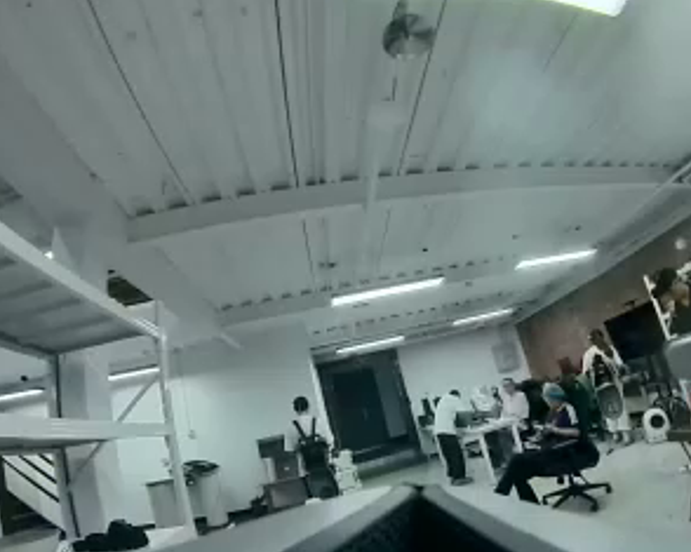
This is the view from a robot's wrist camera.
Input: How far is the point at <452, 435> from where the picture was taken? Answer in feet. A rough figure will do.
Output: Approx. 14 feet
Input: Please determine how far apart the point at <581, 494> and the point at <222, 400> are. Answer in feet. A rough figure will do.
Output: Approx. 15 feet
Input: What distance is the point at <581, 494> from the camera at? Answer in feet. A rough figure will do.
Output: Approx. 7 feet
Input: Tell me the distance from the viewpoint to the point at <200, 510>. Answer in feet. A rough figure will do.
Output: Approx. 13 feet
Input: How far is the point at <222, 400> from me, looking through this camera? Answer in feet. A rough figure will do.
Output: Approx. 16 feet
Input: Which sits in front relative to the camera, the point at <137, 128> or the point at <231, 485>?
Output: The point at <137, 128>
